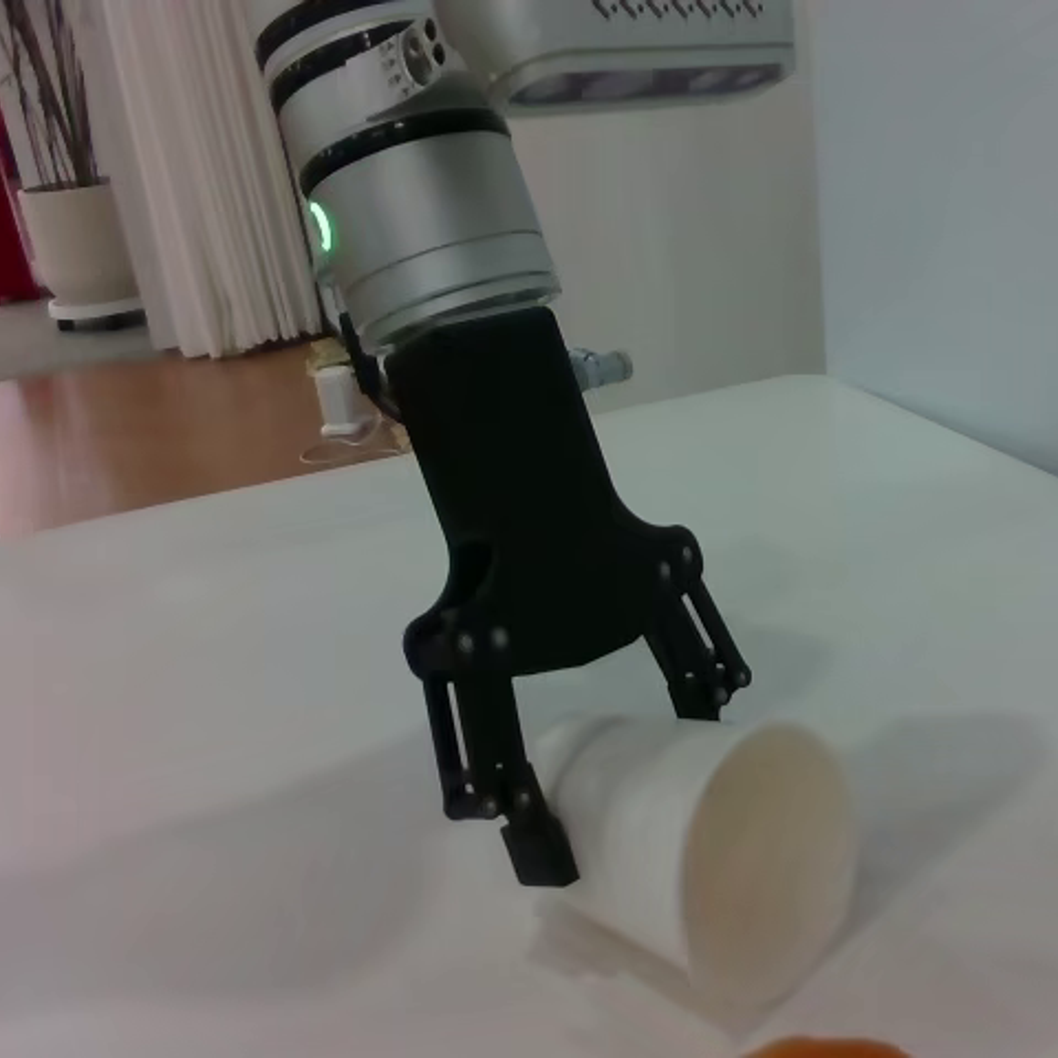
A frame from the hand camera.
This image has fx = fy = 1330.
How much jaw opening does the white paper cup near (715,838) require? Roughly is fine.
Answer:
6 cm or so.
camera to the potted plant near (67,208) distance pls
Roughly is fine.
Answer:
Looks like 329 cm.
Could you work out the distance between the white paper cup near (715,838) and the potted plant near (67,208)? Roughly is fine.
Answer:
345 cm or so.
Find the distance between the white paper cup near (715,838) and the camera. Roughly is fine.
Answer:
That's 34 cm.
